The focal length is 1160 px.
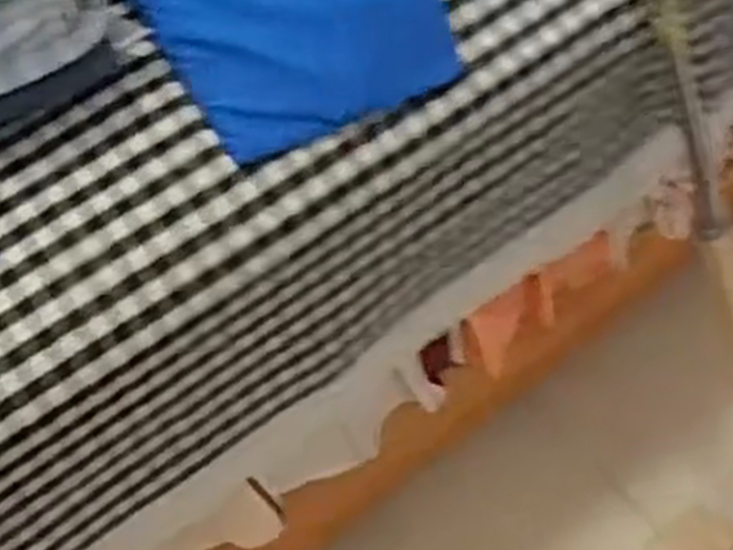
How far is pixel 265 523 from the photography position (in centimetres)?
106.5

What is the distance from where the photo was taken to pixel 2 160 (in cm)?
83.1

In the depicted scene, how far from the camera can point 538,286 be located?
3.739 feet

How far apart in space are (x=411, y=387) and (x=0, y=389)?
1.459 feet

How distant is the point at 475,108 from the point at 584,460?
625 millimetres

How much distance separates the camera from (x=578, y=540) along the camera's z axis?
1.382 metres

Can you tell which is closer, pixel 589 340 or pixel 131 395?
pixel 131 395

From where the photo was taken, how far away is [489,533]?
1320 mm

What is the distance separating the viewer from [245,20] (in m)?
0.816

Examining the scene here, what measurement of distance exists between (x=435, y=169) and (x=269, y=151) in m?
0.141

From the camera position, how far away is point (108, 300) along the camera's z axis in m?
0.778

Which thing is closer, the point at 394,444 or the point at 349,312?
the point at 349,312

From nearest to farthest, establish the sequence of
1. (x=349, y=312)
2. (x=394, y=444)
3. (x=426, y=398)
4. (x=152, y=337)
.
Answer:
1. (x=152, y=337)
2. (x=349, y=312)
3. (x=426, y=398)
4. (x=394, y=444)

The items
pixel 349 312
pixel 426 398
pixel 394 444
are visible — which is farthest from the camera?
pixel 394 444

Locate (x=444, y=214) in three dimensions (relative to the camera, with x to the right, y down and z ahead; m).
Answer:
(0.063, -0.049, 0.939)

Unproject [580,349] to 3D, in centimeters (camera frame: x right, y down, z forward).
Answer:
(24.0, 8.2, 133.3)

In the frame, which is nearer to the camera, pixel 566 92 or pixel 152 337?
pixel 152 337

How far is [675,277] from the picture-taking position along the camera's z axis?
51.51 inches

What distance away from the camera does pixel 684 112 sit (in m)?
0.983

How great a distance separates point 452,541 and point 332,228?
56.9cm

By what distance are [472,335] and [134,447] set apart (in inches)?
14.93

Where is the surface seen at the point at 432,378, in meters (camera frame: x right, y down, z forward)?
(0.063, 0.100, 1.148)

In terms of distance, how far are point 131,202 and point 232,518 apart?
14.30 inches
